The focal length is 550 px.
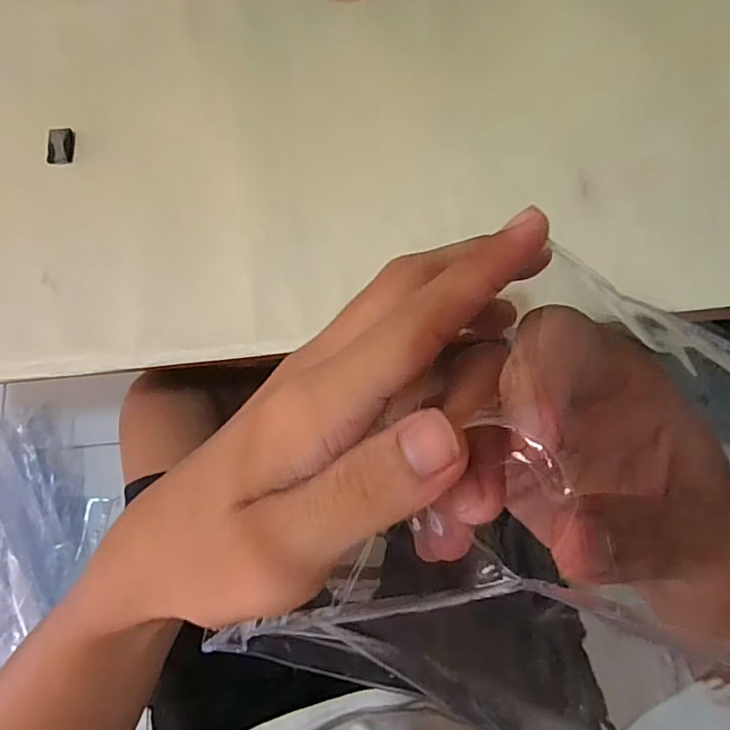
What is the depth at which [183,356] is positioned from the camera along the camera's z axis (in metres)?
0.280

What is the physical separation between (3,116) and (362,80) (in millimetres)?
224

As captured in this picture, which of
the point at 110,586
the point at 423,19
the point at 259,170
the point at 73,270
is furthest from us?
the point at 423,19

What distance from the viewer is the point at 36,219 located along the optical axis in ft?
0.986

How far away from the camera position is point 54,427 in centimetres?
108.0

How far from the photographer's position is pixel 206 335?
0.933 feet

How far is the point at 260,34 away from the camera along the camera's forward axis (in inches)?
13.80

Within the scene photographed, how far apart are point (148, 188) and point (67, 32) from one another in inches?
5.27

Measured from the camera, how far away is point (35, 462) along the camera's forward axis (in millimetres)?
1015

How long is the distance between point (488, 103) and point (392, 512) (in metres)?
0.304

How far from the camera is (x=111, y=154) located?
1.034ft

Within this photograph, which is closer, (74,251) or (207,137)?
(74,251)

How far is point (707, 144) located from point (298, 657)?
1.302 feet

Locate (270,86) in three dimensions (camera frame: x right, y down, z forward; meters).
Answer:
(-0.061, -0.178, 0.342)

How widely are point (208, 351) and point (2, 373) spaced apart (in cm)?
11.1

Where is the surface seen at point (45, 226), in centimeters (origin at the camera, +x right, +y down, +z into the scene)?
(-18.5, -8.1, 30.0)

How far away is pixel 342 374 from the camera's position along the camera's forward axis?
5.78 inches

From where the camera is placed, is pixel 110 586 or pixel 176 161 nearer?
pixel 110 586

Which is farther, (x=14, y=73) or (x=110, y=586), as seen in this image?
(x=14, y=73)

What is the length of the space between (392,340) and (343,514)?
47 millimetres

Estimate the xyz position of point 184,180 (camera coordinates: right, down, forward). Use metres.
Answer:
(-0.109, -0.111, 0.317)

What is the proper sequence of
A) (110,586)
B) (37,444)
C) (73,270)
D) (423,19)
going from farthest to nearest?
(37,444)
(423,19)
(73,270)
(110,586)

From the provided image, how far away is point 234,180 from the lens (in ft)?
1.052
